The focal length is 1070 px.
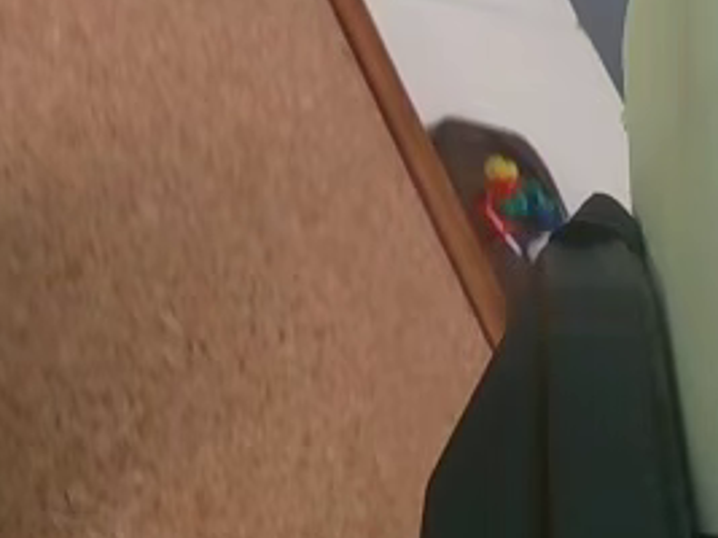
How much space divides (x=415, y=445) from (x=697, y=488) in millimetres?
187

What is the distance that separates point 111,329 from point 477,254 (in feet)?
0.476

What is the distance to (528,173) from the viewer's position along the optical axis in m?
0.375

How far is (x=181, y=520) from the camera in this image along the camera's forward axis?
18.9 cm

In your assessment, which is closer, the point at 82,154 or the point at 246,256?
the point at 82,154

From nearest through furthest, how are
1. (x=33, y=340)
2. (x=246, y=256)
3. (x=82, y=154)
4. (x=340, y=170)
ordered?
(x=33, y=340) < (x=82, y=154) < (x=246, y=256) < (x=340, y=170)

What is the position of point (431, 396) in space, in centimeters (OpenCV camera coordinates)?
(1.9, 3.1, 26.6)

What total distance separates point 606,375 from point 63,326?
0.450 ft

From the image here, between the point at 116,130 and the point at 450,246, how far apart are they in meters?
0.118

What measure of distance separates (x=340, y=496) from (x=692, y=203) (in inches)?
6.34

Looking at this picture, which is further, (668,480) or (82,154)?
(82,154)

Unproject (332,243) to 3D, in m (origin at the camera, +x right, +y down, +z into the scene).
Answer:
(-0.006, -0.006, 0.262)

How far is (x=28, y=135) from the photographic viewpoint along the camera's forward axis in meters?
0.200

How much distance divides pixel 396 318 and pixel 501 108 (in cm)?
17.7

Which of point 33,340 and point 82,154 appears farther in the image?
point 82,154

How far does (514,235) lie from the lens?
348 mm

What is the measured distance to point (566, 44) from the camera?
54.2 cm

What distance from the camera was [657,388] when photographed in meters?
0.065

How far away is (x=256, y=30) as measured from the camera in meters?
0.277

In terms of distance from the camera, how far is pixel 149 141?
8.88 inches

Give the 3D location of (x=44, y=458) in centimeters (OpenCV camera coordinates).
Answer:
(-4.6, 2.8, 17.3)

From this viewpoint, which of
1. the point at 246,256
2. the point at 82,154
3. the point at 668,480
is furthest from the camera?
the point at 246,256

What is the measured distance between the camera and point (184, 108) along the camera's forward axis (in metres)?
0.239
